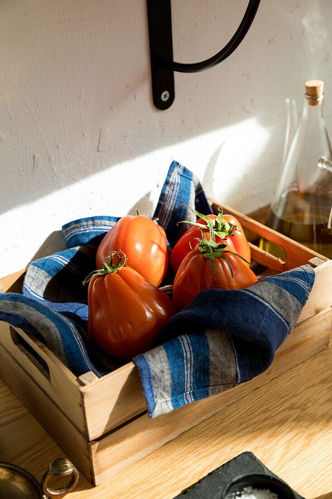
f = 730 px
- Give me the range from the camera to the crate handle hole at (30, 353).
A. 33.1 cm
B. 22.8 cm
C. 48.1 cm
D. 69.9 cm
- D
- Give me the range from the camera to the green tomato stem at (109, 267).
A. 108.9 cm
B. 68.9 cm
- B
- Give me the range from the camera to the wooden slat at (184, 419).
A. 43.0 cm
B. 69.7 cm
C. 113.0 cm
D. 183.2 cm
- B
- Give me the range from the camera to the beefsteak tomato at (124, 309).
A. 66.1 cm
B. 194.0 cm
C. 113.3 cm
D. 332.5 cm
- A
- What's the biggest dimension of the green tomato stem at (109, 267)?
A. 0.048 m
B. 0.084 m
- A
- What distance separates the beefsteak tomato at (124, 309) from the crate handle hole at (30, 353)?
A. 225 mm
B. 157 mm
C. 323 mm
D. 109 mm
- D
